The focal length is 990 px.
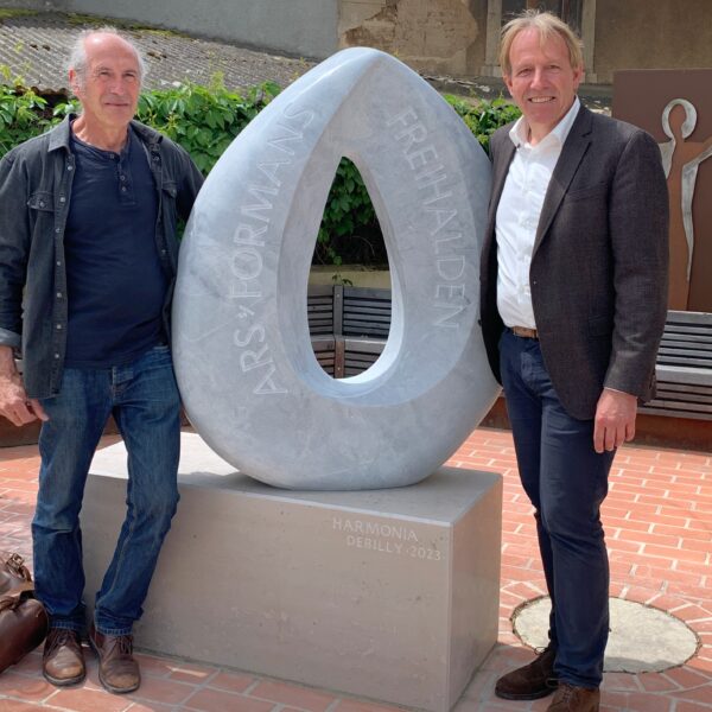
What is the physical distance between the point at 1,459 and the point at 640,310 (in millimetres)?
4415

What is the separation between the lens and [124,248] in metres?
3.04

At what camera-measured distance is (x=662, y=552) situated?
4477 millimetres

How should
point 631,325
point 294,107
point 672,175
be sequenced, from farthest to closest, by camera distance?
point 672,175
point 294,107
point 631,325

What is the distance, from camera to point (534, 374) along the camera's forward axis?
113 inches

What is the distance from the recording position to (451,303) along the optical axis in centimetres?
332

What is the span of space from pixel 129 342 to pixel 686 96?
5.15 meters

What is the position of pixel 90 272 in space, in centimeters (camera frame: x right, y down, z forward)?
(-81, -26, 302)

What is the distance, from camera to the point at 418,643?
3037 millimetres

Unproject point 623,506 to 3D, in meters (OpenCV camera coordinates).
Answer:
(1.40, 0.79, 5.16)

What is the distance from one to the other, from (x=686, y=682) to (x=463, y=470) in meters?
1.02

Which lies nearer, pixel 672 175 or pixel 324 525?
pixel 324 525

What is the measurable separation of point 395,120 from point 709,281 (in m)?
4.42

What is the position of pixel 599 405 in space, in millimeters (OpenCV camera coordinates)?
(672, 136, 2717)

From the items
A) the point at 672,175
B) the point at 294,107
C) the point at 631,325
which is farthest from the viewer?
the point at 672,175

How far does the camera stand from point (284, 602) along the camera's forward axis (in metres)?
3.19

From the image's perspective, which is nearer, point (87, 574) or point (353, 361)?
point (87, 574)

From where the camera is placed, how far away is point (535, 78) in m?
2.77

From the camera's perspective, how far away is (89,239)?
9.89ft

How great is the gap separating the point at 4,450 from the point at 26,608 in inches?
122

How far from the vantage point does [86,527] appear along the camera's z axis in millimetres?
3441

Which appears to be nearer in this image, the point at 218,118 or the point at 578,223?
the point at 578,223

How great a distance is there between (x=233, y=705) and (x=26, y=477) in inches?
114
